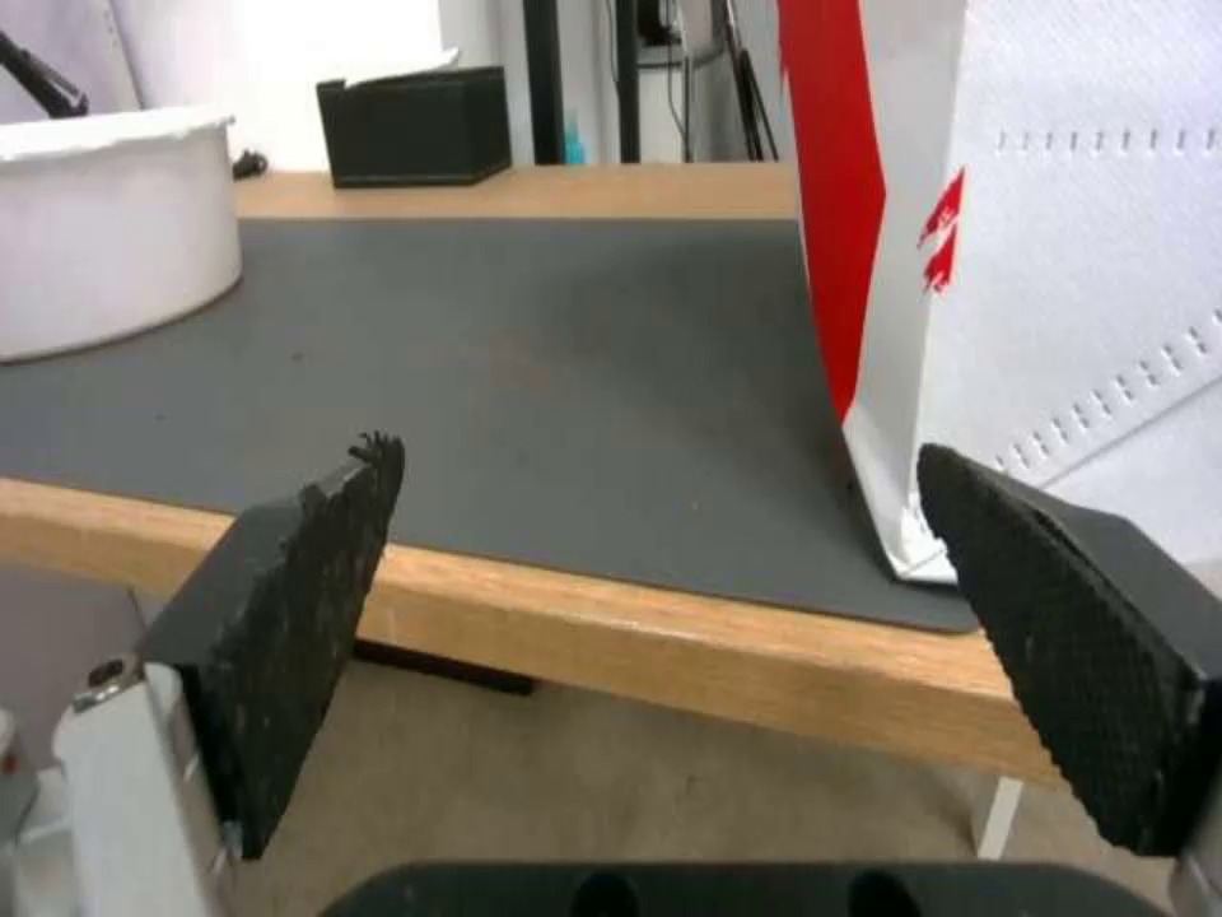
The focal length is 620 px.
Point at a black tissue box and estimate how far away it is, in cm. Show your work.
Location: (421, 129)
Endpoints: (326, 138), (508, 122)
Size in pixels = √((508 − 326)² + (138 − 122)²) = 183 px
Physical size ≈ 23.1 cm
Depth = focal length × physical size / size in pixels = 620 × 23.1 / 183 = 78.3 cm
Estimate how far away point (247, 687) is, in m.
0.077
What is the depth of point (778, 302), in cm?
39.9
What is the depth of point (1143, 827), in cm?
7.5
